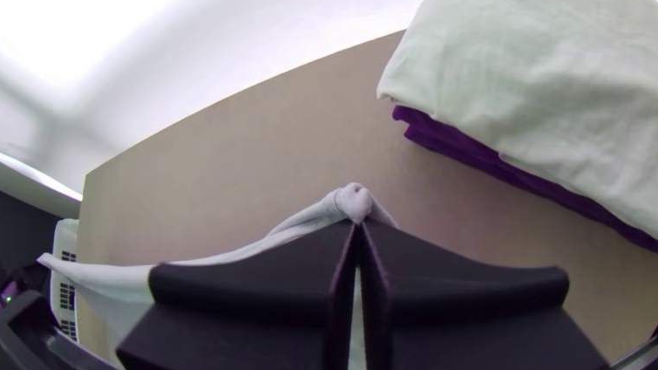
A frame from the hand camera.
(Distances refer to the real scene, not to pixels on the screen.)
distance from point (104, 185) to point (444, 15)?
724 millimetres
What's the depth of the folded dark cloth at (543, 189) in this frame?
180 millimetres
Quick one: depth of the folded cream cloth at (569, 93)?
125 millimetres
